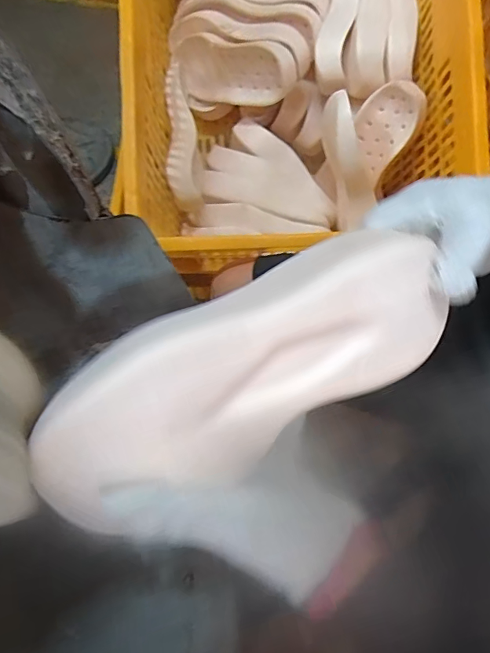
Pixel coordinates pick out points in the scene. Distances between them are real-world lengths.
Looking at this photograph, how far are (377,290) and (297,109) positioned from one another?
72.8 cm

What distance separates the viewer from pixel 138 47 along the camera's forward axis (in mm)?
618

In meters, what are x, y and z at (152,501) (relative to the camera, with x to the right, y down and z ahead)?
(-0.048, 0.091, 0.237)

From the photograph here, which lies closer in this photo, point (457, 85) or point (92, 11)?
point (457, 85)

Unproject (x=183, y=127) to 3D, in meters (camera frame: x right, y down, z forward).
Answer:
(-0.111, -0.359, 0.818)

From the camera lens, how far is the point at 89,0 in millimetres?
2225

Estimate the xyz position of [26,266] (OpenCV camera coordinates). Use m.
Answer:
(-0.252, -0.069, 0.523)

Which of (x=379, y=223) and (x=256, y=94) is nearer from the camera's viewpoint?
(x=379, y=223)

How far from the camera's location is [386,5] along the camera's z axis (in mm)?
737

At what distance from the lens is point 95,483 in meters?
0.242

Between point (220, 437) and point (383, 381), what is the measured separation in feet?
0.355

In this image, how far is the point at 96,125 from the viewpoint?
1.586 m

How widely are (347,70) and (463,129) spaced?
0.240 m

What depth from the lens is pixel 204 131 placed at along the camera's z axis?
100.6 cm

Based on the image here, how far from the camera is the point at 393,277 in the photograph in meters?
0.267

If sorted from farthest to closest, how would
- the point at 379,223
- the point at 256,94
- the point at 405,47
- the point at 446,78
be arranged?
1. the point at 256,94
2. the point at 405,47
3. the point at 446,78
4. the point at 379,223

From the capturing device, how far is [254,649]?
525 mm

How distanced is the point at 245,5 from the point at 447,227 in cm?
71.6

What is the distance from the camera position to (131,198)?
1.969ft

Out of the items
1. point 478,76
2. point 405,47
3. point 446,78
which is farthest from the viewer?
point 405,47

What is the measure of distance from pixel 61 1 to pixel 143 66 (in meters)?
2.104

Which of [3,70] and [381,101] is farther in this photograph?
[381,101]

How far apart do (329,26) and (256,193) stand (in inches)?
11.63
